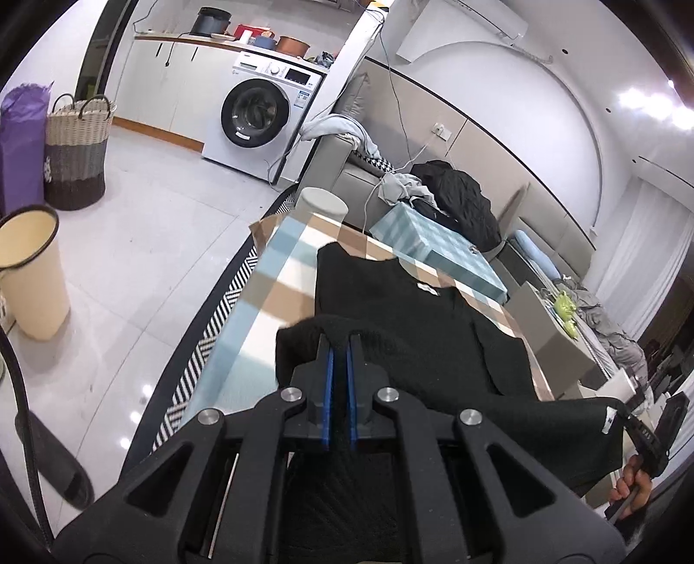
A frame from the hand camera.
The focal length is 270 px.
Between the spot at pixel (309, 103) and the spot at pixel (291, 398), the one more in the foreground is the spot at pixel (291, 398).
The 3D distance between the spot at pixel (353, 238) and the spot at pixel (561, 232) comes to 11 ft.
The distance from the camera to the spot at pixel (266, 353) comes out to 1 ft.
The photo places the spot at pixel (561, 232) at a depth of 8 ft.
The distance from the camera to the spot at pixel (353, 238) is 2 ft.
The straight-line distance between the spot at pixel (291, 398) and the spot at pixel (472, 195) is 7 ft.
